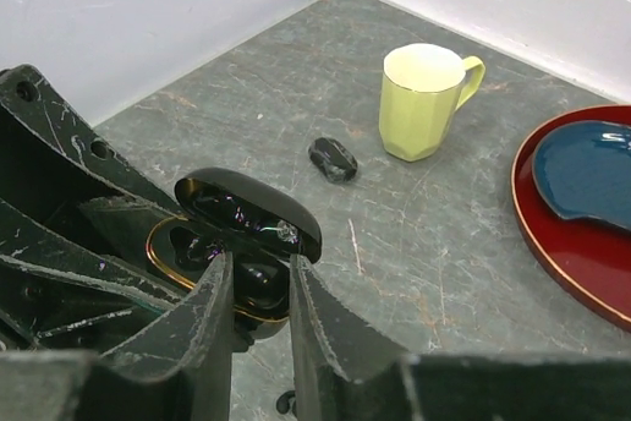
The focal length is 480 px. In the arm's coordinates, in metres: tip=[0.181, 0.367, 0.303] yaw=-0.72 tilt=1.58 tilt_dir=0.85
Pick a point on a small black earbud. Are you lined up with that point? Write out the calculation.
Small black earbud: pixel (262, 282)
Where the gripper would land if it went straight down: (264, 274)
Error right in the image ≈ -0.001 m
Error up in the image ≈ -0.002 m
Image right, in the arm's axes = (cos(yaw), sin(yaw)) = (cos(-0.72), sin(-0.72)) = (0.752, -0.659)
Image up, in the arm's axes = (-sin(yaw), cos(yaw)) = (0.659, 0.752)
Move = error right × image right + error up × image up = -0.001 × (0.752, -0.659) + (-0.002) × (0.659, 0.752) = (-0.002, -0.001) m
Goal = tip + move = (0.181, 0.367) + (-0.002, -0.001) = (0.179, 0.366) m
Distance to move = √((-0.002)² + (-0.001)²) = 0.002 m
Lined up (within 0.02 m)? 0.002 < 0.02, so yes
